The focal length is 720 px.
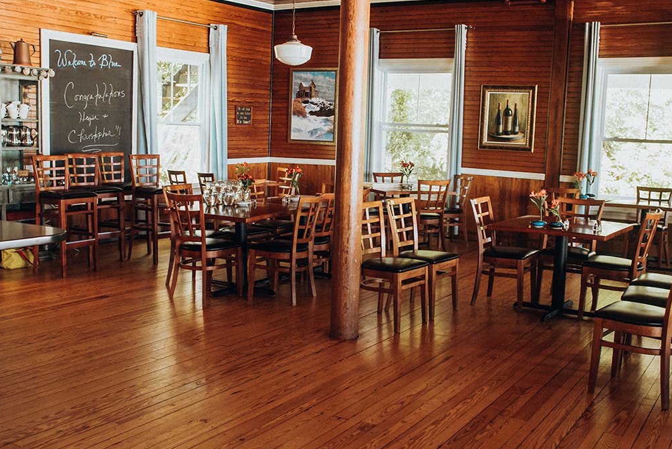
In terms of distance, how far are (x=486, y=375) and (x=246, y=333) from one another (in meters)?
1.84

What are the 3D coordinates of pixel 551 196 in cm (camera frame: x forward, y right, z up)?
(889, 271, 35)

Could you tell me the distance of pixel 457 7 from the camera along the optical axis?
32.6 ft

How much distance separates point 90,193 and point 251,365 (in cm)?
376

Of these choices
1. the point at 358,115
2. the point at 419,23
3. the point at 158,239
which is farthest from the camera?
the point at 419,23

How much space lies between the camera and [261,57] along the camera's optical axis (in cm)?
1139

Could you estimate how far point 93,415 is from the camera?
3.86 m

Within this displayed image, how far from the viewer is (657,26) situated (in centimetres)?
857

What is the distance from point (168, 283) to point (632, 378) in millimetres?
4023

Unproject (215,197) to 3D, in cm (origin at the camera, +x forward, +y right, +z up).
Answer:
(680, -112, 25)

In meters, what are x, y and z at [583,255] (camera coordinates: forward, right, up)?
(6.39, 2.24, -0.28)

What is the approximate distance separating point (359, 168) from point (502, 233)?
5.47 meters

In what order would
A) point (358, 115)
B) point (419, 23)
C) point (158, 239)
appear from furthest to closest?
point (419, 23) → point (158, 239) → point (358, 115)

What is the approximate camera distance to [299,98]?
11388 mm

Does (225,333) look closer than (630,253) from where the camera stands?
Yes

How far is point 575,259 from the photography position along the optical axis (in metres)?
6.40

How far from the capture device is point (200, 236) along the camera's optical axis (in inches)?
249

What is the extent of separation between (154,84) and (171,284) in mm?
3795

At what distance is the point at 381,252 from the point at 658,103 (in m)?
5.00

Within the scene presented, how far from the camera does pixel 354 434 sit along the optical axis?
3636 millimetres

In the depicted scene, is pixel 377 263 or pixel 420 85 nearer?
pixel 377 263

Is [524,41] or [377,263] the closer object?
[377,263]

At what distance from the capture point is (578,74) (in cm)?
908
